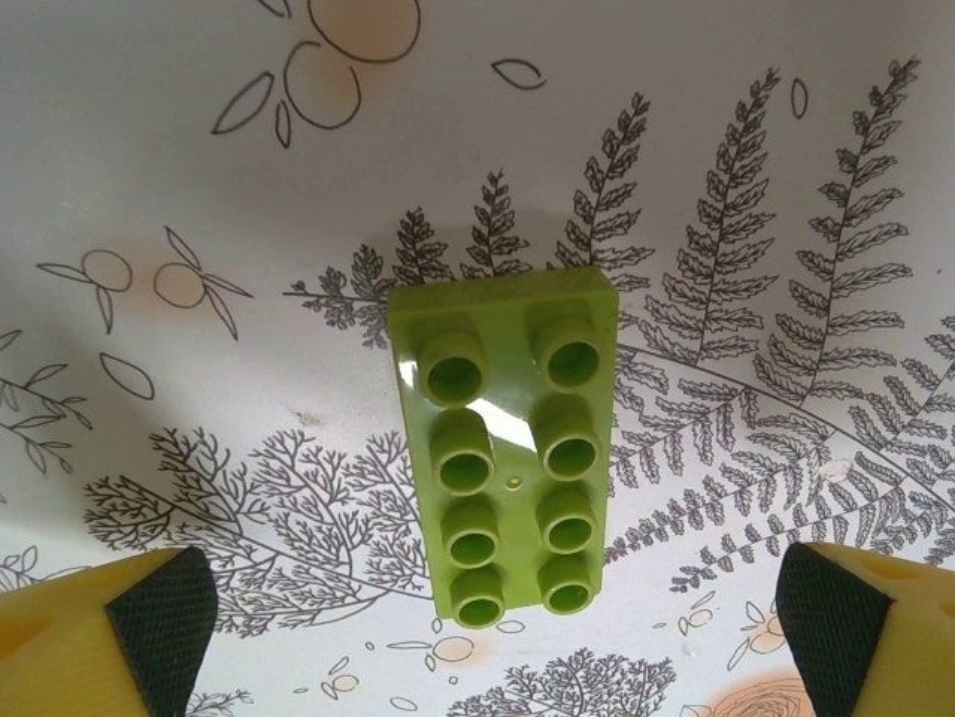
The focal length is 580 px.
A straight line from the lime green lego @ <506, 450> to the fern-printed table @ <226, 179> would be 2.2 inches long.
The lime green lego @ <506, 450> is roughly 1.2 inches across.
